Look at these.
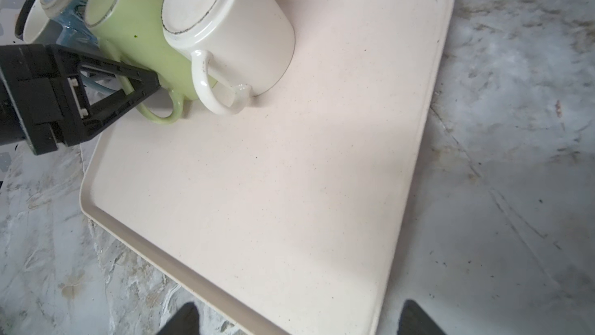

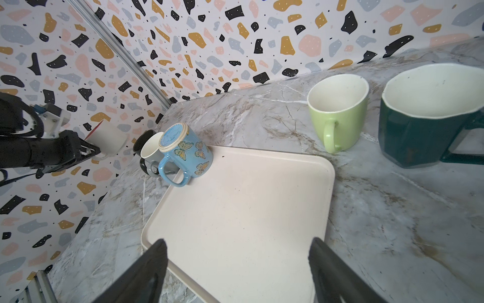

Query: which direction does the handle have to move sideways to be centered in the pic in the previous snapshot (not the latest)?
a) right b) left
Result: a
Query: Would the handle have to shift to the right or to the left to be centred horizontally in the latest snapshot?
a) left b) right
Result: a
